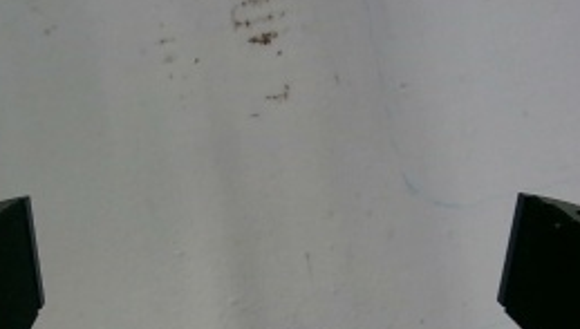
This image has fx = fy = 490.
[request] Report the depth value at pixel (79, 218). (Unit: metres) Answer in a sentence.
[reply] The image puts pixel (79, 218) at a depth of 0.254 meters.
[request] Taking depth into account, what's the distance between pixel (151, 148) and pixel (560, 189)? (Unit: metres) Answer in a sentence.
[reply] The distance from pixel (151, 148) to pixel (560, 189) is 0.240 meters.
[request] How far is it from pixel (151, 142) over to pixel (399, 175)? (Unit: metres) Answer in a sentence.
[reply] The real-world distance between pixel (151, 142) and pixel (399, 175) is approximately 0.143 meters.
[request] What's the as-the-crow-flies distance from pixel (79, 218) to pixel (415, 173)? (Unit: metres) Answer in a sentence.
[reply] The vector from pixel (79, 218) to pixel (415, 173) has a length of 0.192 meters.
[request] quick q: pixel (399, 175) under 0.56 meters from the cam? Reply YES or NO.
[reply] YES
[request] Which of pixel (151, 148) and pixel (560, 189) is at the front, depth-wise? Answer in a sentence.
[reply] Of pixel (151, 148) and pixel (560, 189), the lower depth value goes to pixel (151, 148).
[request] So how far away from us is pixel (151, 142) in this picture? (Unit: metres) Answer in a sentence.
[reply] As far as I can tell, pixel (151, 142) is 0.264 meters from the camera.
[request] What's the camera depth reading for pixel (509, 68)? (Unit: metres) Answer in a sentence.
[reply] The depth at pixel (509, 68) is 0.307 meters.
